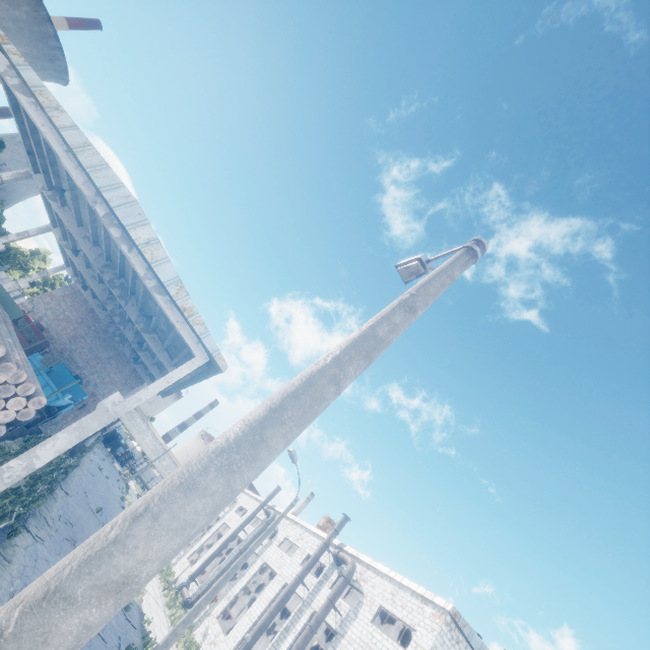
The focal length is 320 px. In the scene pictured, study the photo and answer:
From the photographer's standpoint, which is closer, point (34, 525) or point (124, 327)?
point (34, 525)

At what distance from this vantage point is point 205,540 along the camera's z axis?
3875cm

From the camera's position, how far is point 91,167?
38.8 feet

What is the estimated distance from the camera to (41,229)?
71.2ft

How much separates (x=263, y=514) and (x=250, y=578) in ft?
27.1

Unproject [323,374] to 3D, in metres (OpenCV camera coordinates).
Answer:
(-0.01, 0.39, 2.56)

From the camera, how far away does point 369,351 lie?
284cm

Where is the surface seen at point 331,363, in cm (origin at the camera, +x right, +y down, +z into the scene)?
(5, 31, 264)

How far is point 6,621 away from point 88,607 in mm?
316

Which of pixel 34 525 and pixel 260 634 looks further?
pixel 260 634

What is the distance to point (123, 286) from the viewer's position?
1806 cm

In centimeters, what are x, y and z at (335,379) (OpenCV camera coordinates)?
(8, 43, 257)

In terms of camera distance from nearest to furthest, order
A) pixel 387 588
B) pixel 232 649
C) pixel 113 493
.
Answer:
pixel 387 588 < pixel 232 649 < pixel 113 493

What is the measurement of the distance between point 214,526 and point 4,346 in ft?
139

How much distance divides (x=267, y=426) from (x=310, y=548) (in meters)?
30.9

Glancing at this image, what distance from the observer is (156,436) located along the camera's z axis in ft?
202

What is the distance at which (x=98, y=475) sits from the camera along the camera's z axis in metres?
34.4

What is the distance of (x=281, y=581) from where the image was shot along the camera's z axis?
25.8m

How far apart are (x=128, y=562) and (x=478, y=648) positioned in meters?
24.2

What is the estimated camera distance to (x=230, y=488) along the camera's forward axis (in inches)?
78.0

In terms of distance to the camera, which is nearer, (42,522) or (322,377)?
(322,377)

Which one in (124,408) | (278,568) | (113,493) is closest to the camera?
(124,408)

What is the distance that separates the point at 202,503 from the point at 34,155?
21870 mm
